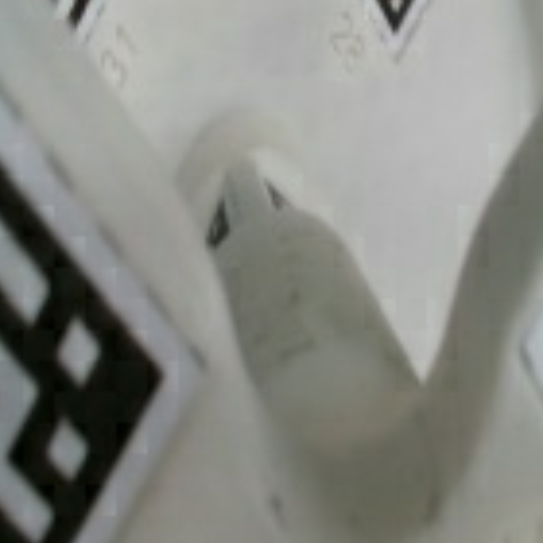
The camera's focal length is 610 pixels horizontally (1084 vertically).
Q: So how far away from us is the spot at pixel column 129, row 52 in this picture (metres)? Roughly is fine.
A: Approx. 0.17 m
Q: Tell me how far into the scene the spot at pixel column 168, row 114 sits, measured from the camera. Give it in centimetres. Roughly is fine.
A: Approx. 17 cm
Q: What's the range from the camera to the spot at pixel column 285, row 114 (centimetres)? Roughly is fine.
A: Approx. 18 cm
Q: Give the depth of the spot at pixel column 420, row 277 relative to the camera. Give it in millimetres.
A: Approx. 192 mm
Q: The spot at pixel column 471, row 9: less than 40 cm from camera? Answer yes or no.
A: Yes
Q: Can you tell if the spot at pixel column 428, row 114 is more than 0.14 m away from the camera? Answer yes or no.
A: Yes
